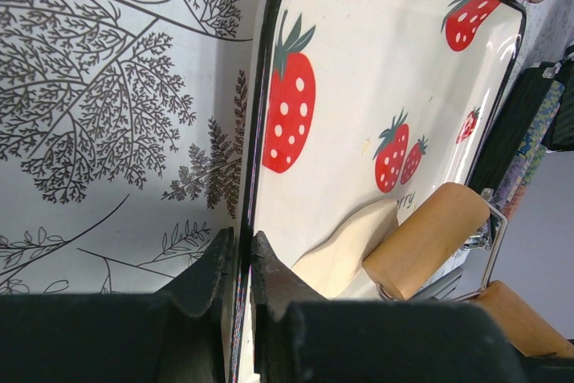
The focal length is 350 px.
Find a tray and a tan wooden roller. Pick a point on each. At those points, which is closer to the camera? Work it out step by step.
Tray: pixel (384, 70), depth ≈ 19.6 cm
Tan wooden roller: pixel (408, 258), depth ≈ 23.7 cm
Comparison: 19.6 < 23.7
Closer to the camera: tray
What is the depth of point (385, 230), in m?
0.27
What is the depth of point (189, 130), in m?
0.12
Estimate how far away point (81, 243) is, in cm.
10.7
